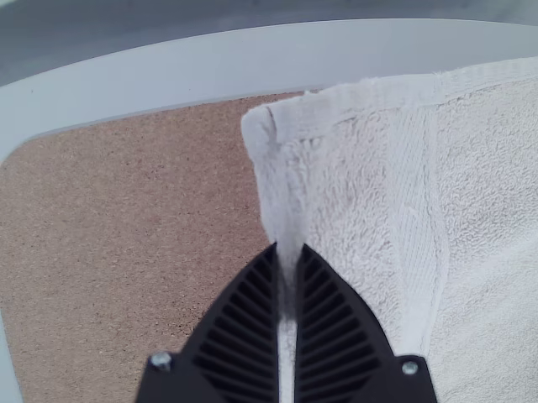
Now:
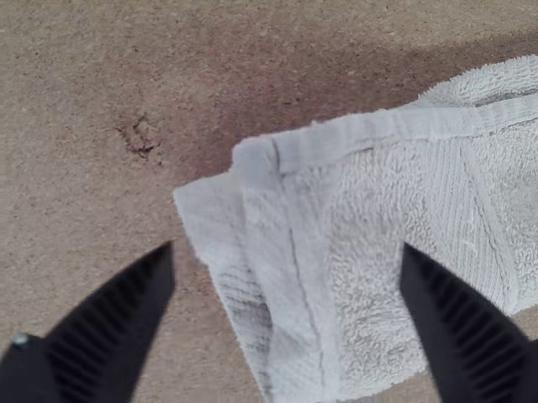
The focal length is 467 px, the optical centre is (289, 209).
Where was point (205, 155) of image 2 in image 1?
out of view
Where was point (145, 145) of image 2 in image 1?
out of view
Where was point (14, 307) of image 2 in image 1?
out of view
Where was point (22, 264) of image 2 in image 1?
out of view
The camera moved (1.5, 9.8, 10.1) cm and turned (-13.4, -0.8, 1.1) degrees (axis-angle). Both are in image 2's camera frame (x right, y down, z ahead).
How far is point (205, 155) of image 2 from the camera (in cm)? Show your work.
Same point in image 1: out of view, so can't triangulate
Depth by eye ≈ 15.0 cm
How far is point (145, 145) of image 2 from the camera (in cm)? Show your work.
Same point in image 1: out of view, so can't triangulate
Depth by eye ≈ 14.8 cm
